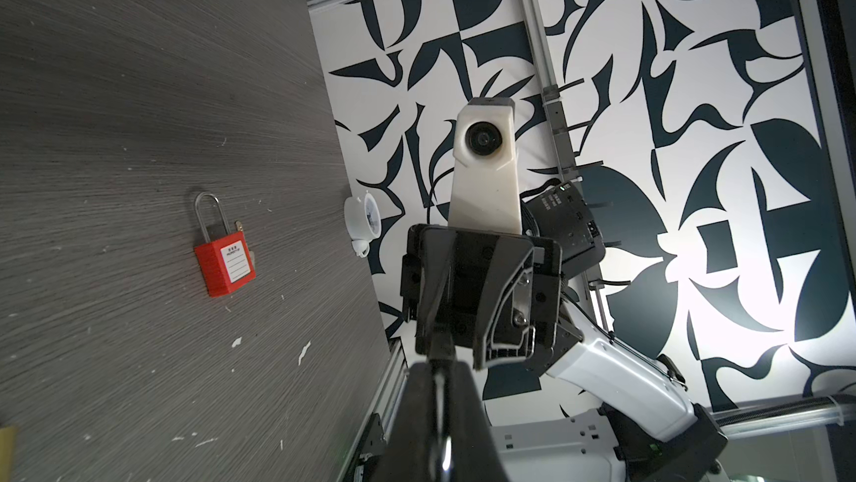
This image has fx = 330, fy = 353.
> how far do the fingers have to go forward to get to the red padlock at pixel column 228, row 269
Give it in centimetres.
Around 17.7 centimetres to go.
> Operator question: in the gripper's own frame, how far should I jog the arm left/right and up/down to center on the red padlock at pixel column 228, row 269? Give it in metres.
Move 0.183 metres left and 0.102 metres down.
